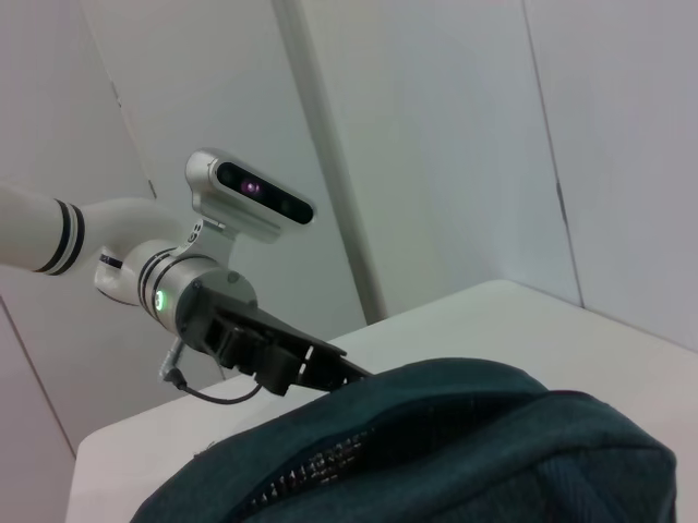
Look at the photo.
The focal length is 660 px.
the spot at pixel x=74, y=403 camera range: 1439mm
depth order the spot at pixel x=482, y=215 vs the spot at pixel x=480, y=408 - farther: The spot at pixel x=482, y=215
the spot at pixel x=516, y=381 range from camera: 305mm
viewer distance to the spot at pixel x=365, y=476: 263mm
depth of the spot at pixel x=452, y=453: 262mm
distance camera to the spot at pixel x=74, y=372: 1421mm
distance the spot at pixel x=480, y=408 to the spot at pixel x=482, y=215: 609mm
